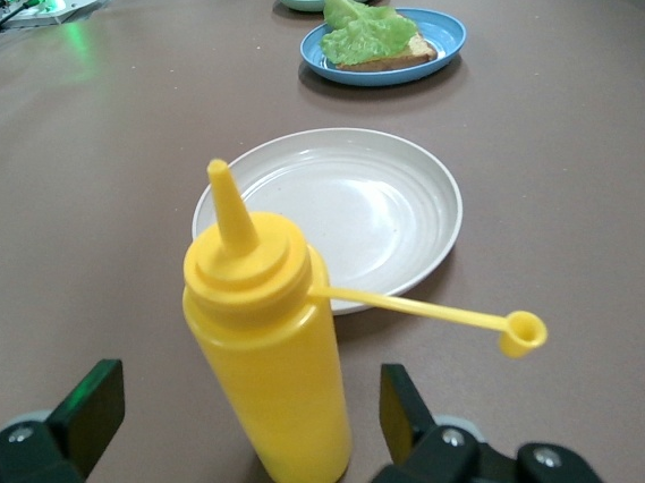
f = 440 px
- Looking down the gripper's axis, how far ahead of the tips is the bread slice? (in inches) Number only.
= 14.1
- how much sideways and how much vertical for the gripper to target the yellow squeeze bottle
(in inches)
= right by 0.2 / up by 1.2
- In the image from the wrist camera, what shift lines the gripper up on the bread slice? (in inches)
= right by 6.6 / up by 8.0
